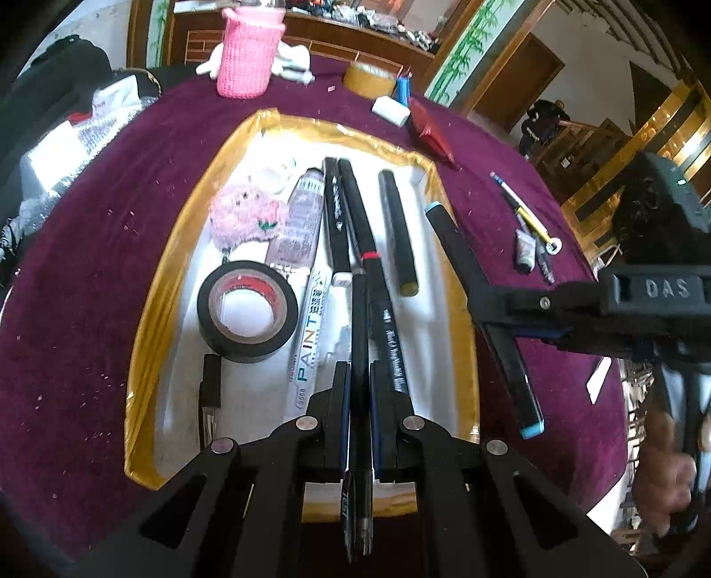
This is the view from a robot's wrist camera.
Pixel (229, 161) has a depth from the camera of 0.170 m.
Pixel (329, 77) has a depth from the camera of 0.395 m.
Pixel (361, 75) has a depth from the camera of 0.373 m.
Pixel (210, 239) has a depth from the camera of 0.163 m.
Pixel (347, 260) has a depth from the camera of 0.192 m.
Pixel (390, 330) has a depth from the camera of 0.166 m.
